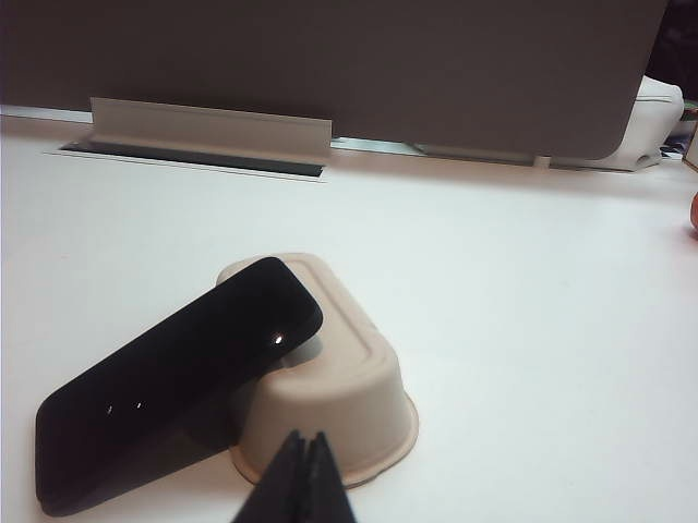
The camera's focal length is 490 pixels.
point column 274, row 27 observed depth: 70.3 cm
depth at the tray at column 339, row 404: 25.7 cm
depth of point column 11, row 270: 42.7 cm
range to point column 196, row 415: 25.0 cm
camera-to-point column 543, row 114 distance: 73.1 cm
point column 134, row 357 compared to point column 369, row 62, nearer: point column 134, row 357
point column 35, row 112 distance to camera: 84.0 cm
